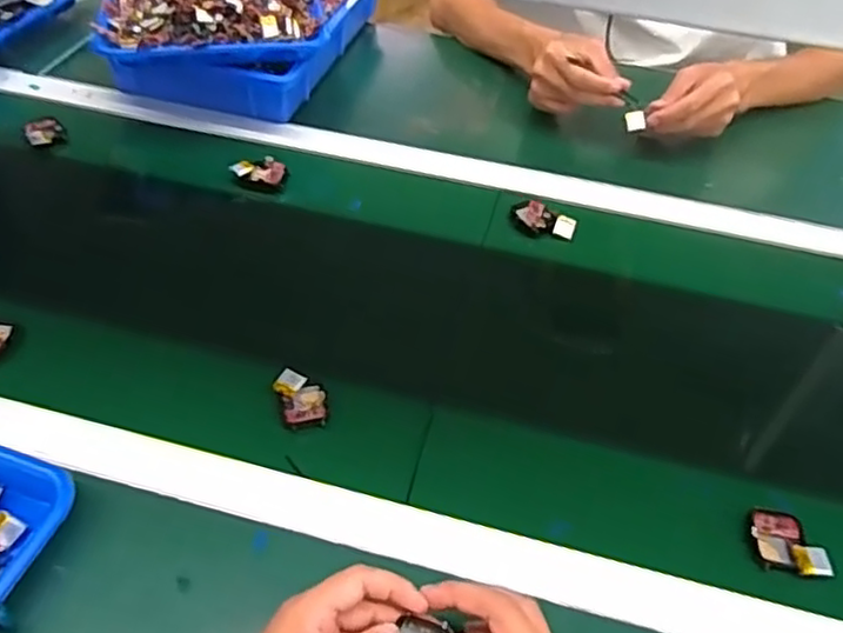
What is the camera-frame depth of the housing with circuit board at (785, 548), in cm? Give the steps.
Edges: (750, 512), (833, 577)
Real span parallel to the image plane ≈ 7.5 cm
Apparent span = √((833 - 750)² + (577 - 512)²) = 105 px
Focal length ≈ 730 px
Depth = focal length · real span / apparent span = 730 · 7.5 / 105 = 52.1 cm
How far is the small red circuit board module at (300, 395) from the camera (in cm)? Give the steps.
Edges: (292, 369), (292, 430)
Real span parallel to the image plane ≈ 4.8 cm
Apparent span = 430 - 369 = 61 px
Depth = focal length · real span / apparent span = 730 · 4.8 / 61 = 57.4 cm
